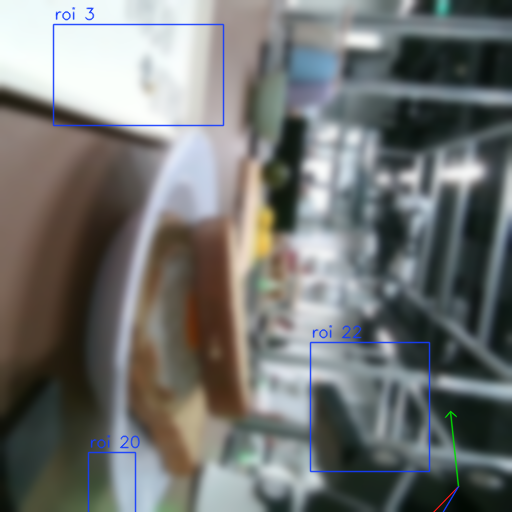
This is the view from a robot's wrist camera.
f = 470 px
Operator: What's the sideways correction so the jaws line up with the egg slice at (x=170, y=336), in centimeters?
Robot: left by 1.4 centimetres
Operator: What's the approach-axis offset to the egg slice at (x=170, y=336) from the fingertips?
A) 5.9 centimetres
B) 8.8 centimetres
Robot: B) 8.8 centimetres
